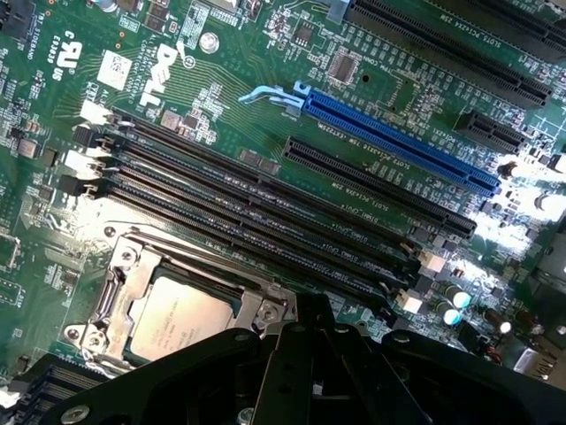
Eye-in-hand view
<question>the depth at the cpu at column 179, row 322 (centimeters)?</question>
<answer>around 15.8cm</answer>
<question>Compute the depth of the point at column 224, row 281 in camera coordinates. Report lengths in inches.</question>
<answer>around 6.2in</answer>
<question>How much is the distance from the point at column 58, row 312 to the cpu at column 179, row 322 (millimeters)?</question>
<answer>around 61mm</answer>
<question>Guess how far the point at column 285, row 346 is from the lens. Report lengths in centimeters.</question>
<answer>around 10.0cm</answer>
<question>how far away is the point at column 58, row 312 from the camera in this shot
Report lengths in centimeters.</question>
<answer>around 16.6cm</answer>
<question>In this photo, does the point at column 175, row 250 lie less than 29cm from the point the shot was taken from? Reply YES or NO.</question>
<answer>YES</answer>
